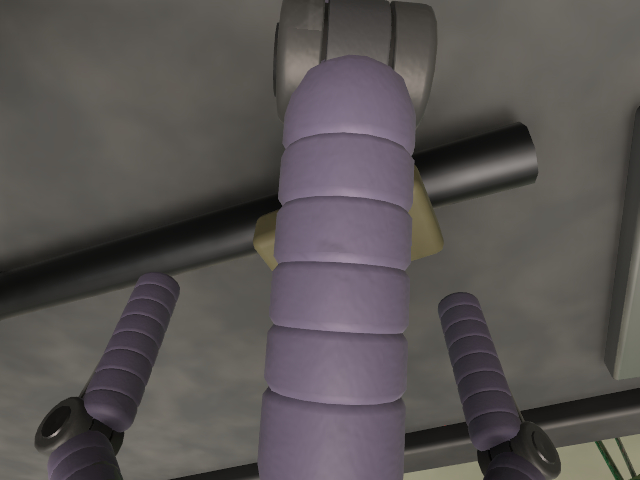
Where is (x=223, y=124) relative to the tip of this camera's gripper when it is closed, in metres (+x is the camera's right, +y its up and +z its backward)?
(-0.037, 0.042, -0.044)

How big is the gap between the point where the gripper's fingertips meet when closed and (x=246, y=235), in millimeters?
61

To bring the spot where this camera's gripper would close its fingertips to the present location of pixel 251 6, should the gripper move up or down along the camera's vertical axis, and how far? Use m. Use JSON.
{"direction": "up", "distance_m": 0.073}

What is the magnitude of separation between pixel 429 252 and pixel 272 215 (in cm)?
6.0

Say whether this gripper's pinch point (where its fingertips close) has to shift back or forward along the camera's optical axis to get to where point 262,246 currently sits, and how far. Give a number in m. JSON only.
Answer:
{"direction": "forward", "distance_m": 0.031}

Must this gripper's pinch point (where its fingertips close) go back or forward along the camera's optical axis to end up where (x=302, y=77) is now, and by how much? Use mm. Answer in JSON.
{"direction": "back", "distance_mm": 87}

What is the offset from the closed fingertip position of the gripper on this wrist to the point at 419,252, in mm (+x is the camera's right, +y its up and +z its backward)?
(37, -9, -31)

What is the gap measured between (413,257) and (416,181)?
32mm

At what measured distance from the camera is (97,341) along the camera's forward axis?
0.892 feet

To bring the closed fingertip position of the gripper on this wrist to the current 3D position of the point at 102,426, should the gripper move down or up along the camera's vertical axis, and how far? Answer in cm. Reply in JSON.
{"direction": "down", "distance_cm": 5.1}

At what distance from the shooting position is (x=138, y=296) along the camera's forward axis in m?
0.14

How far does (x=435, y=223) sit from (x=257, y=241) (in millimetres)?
64

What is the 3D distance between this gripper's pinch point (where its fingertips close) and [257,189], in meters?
0.07

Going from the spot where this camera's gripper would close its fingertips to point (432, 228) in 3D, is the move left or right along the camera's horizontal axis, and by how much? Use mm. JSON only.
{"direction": "right", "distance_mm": 40}

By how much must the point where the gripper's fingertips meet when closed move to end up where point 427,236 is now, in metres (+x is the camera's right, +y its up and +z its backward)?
(0.039, -0.003, -0.026)

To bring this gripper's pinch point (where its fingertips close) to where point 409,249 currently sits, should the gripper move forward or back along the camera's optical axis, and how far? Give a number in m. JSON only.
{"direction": "back", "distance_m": 0.088}

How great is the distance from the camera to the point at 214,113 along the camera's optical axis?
6.78 inches

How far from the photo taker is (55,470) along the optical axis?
0.321 feet

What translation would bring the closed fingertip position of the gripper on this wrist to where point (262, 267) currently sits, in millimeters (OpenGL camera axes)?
(-29, -18, -97)

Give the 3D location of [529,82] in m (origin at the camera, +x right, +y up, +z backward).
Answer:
(0.077, 0.058, -0.163)
